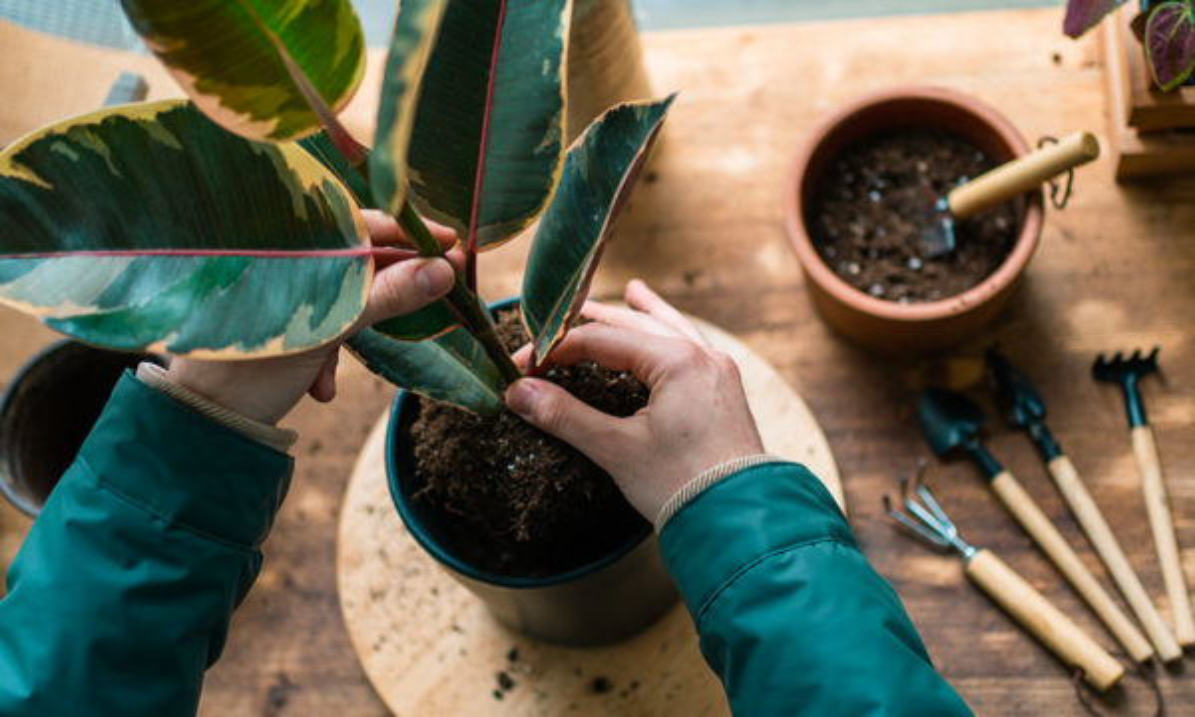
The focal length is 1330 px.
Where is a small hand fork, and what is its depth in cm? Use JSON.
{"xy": [1152, 482], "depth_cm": 84.5}
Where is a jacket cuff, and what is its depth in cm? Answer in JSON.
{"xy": [186, 467], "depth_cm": 65.9}
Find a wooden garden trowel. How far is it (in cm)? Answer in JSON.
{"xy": [1082, 504], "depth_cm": 84.3}
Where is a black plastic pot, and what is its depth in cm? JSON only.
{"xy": [546, 598], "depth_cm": 72.7}
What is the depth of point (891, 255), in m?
0.891
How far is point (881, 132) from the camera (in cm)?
91.6
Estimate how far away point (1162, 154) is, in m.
0.883
